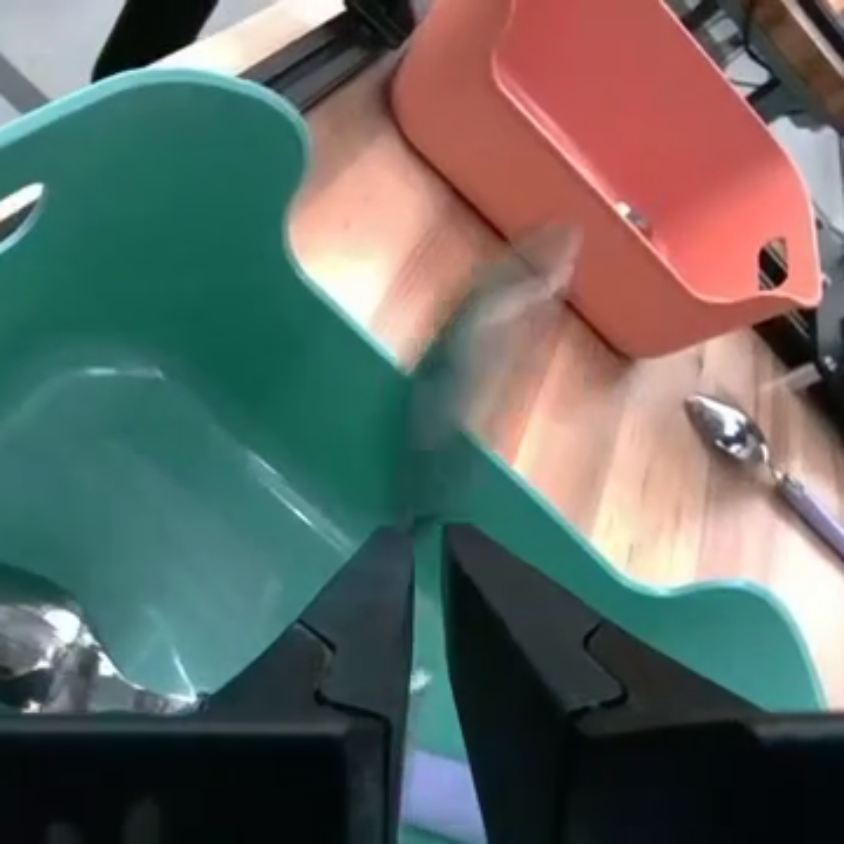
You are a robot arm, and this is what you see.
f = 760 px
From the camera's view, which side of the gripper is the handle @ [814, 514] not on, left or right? left
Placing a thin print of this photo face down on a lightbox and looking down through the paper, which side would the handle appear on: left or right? left
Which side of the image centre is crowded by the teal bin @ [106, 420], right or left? left
